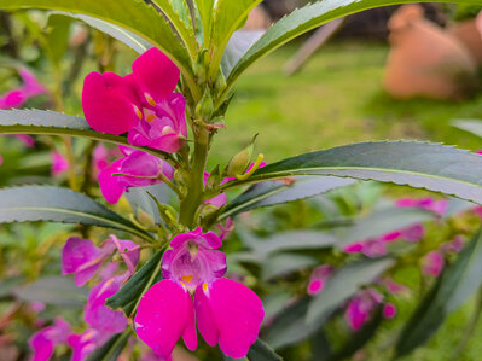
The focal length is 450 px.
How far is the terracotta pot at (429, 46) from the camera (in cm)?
83.5
